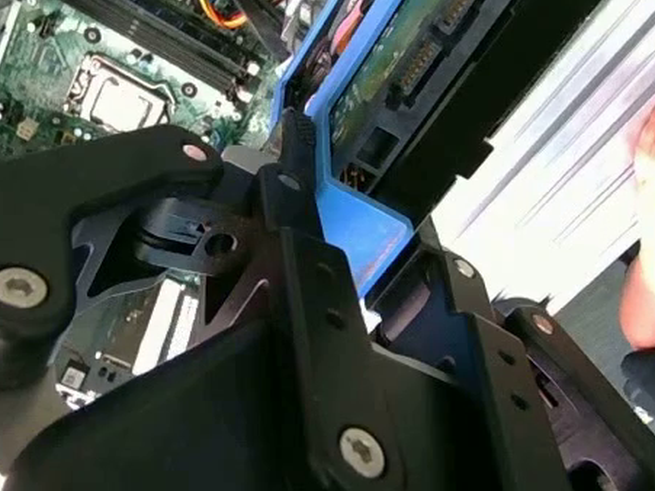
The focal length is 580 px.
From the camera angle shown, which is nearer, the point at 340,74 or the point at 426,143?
the point at 426,143

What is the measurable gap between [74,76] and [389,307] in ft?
1.146

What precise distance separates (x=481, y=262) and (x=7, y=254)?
0.486 metres

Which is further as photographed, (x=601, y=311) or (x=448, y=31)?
(x=601, y=311)

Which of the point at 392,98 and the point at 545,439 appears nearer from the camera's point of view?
the point at 545,439

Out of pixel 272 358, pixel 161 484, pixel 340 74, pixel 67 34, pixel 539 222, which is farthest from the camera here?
pixel 539 222

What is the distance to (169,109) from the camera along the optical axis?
16.24 inches

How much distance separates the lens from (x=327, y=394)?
72 millimetres

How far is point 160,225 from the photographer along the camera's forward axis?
10.8 cm

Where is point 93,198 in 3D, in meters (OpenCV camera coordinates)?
(-0.036, -0.007, 0.086)

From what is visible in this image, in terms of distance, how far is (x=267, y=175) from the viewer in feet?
0.389

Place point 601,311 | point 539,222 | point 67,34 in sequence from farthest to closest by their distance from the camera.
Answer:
point 601,311 > point 539,222 > point 67,34

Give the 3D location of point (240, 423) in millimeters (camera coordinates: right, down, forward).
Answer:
(-11, 22, 71)

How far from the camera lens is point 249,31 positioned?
381 mm

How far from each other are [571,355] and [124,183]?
0.303ft

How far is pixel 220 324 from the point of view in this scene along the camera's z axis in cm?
10.4

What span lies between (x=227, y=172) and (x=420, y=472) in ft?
0.226

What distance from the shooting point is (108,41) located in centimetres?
38.5

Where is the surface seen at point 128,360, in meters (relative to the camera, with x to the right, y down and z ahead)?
(-0.143, 0.083, 0.413)

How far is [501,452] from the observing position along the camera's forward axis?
0.079 m

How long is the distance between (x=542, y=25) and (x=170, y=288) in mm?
433

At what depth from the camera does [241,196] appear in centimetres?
11.7

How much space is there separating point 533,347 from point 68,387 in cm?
32.2
